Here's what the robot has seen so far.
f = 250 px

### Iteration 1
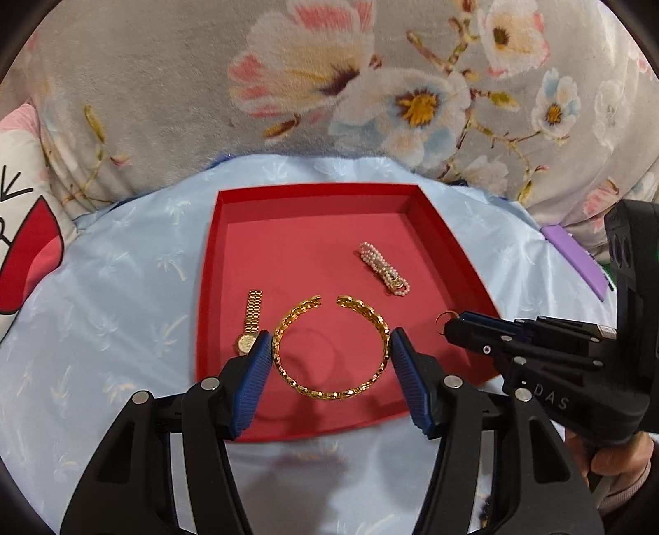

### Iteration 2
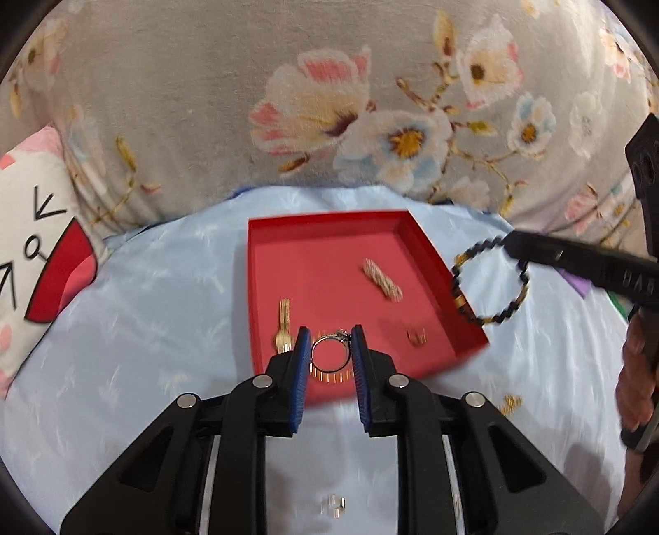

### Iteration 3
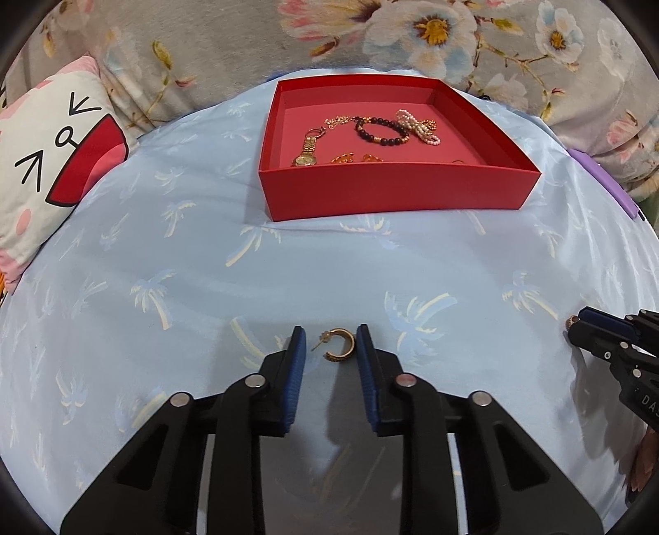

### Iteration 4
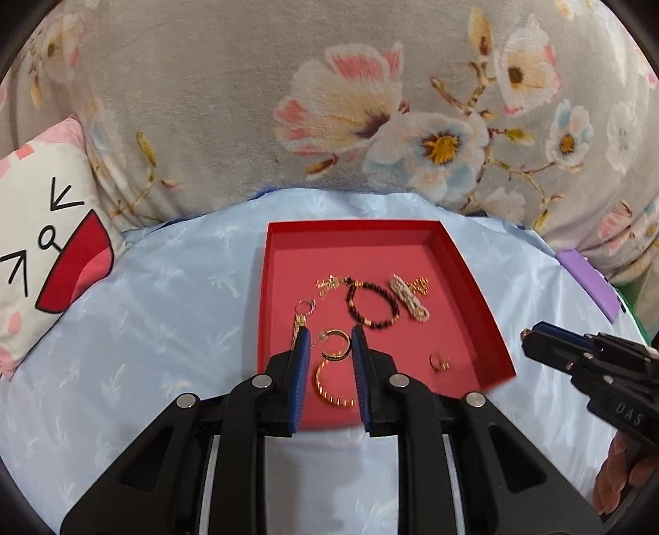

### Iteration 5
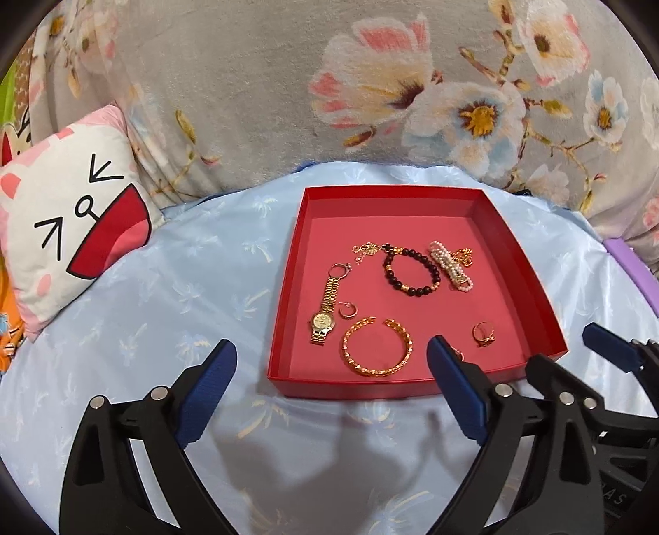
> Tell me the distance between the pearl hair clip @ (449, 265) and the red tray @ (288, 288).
Around 16.9 centimetres
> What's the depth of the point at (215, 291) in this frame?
Around 27.1 centimetres
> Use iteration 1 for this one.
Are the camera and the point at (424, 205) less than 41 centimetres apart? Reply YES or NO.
YES
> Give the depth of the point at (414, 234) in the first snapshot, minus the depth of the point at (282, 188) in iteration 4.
-10.1 centimetres
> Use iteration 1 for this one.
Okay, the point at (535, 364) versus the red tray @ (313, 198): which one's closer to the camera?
The point at (535, 364)
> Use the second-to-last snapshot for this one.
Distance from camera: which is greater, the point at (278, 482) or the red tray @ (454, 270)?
The red tray @ (454, 270)
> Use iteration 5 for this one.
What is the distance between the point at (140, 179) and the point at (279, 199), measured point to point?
Around 30.0 centimetres
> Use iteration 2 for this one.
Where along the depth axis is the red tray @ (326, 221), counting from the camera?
Around 36.3 centimetres
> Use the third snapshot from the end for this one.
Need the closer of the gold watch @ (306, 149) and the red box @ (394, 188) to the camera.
The red box
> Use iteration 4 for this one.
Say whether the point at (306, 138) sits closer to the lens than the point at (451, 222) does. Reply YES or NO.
YES
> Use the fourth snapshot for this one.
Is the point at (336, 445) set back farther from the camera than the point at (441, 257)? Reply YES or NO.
NO
